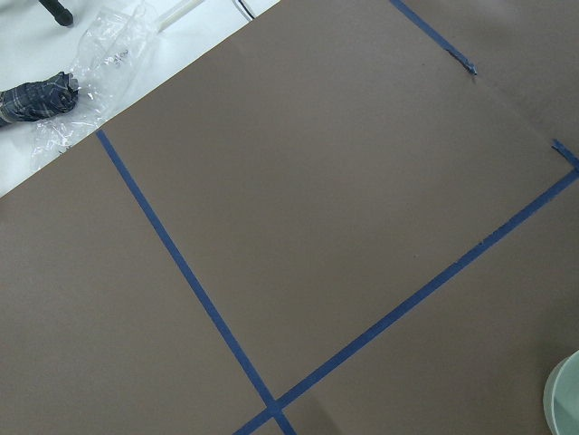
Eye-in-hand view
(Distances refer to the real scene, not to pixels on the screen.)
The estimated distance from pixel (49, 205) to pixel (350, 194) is 37 cm.
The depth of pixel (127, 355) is 45 cm.
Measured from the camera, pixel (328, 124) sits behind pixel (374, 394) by 9 cm.
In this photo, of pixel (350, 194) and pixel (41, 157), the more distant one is pixel (41, 157).
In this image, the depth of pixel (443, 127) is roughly 47 cm.
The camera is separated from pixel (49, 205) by 52 cm.
